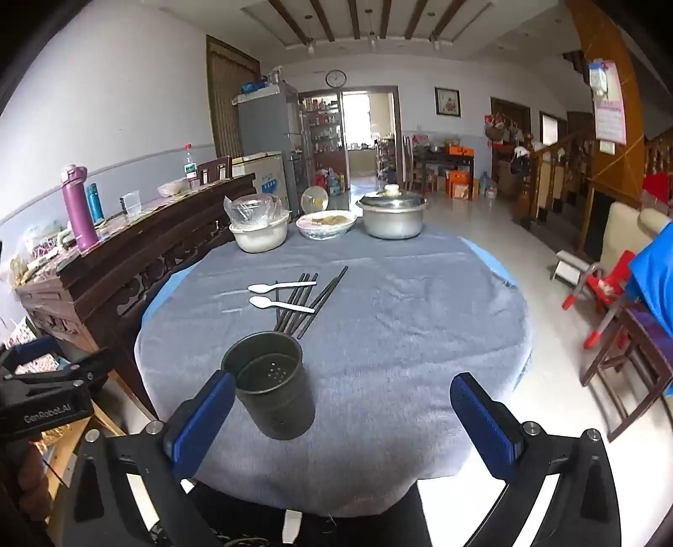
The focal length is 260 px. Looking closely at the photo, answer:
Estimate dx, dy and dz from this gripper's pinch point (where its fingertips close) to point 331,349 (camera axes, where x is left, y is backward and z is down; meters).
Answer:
(0.016, -0.247, 0.042)

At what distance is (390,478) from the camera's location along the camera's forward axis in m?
0.211

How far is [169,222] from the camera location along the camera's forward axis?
0.595m

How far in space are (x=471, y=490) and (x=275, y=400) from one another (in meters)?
0.795

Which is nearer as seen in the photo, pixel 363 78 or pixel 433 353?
pixel 433 353

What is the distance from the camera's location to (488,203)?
11.519 feet

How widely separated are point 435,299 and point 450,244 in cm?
29.0

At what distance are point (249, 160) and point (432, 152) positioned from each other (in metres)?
3.002

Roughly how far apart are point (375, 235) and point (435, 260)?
0.209 metres

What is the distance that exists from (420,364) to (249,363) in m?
0.222

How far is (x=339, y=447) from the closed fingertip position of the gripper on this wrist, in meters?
0.172

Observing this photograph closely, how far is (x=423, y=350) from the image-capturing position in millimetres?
355

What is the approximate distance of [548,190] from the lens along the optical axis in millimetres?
2217

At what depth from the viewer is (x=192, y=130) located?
176.1 cm

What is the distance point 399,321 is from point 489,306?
180 millimetres

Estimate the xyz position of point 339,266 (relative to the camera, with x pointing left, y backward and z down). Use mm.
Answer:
(3, -597, -69)

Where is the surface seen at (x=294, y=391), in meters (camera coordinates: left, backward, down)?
(0.043, -0.222, 0.087)

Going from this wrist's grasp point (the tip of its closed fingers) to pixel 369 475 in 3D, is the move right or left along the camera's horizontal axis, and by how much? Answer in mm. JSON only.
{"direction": "right", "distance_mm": 28}

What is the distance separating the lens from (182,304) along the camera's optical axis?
0.511 metres

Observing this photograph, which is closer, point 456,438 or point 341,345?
point 456,438

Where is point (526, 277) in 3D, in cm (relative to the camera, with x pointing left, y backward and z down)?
(-141.4, -160.5, -14.4)

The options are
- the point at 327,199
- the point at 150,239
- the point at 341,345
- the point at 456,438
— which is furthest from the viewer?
the point at 327,199

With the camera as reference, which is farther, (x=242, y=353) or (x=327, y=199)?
(x=327, y=199)

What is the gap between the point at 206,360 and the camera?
0.367m

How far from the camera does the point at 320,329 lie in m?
0.416

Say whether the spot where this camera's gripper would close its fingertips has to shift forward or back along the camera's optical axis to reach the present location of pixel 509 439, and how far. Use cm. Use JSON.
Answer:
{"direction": "back", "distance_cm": 7.1}

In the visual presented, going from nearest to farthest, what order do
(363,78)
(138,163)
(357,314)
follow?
(357,314) → (138,163) → (363,78)
